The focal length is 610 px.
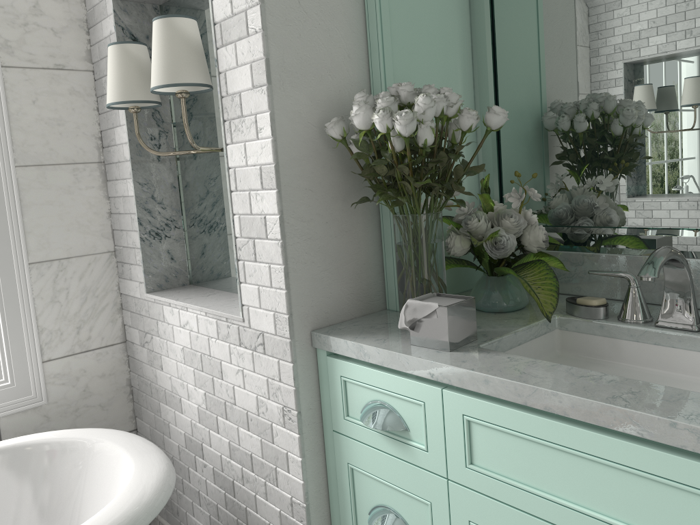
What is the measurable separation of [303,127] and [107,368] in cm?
150

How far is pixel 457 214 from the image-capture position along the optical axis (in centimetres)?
177

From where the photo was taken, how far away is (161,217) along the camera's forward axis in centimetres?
234

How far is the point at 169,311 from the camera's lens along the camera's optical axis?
218 centimetres

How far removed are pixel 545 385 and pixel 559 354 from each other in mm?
537

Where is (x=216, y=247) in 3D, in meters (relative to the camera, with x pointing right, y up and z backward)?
(-0.49, -0.04, -2.23)

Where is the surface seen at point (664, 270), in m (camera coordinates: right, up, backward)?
(0.74, -0.08, -1.43)

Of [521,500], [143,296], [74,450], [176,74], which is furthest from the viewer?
[143,296]

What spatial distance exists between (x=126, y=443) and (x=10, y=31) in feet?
5.06

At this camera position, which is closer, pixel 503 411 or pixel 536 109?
pixel 503 411

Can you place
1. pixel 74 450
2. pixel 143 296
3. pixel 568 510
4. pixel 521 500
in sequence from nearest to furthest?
pixel 568 510, pixel 521 500, pixel 74 450, pixel 143 296

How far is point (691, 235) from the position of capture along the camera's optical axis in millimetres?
1565

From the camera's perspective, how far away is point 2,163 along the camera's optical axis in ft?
7.28

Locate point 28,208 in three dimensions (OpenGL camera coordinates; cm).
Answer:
(-121, 11, -229)

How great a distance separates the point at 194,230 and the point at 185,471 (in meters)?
0.90

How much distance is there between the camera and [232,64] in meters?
1.65

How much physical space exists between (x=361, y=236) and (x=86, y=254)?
4.18 feet

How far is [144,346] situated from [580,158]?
5.72 feet

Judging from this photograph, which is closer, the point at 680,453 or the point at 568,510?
the point at 680,453

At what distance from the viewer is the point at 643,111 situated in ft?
5.34

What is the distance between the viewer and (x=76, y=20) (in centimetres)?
238

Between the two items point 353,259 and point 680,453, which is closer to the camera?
point 680,453

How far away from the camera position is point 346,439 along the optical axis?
1.62m
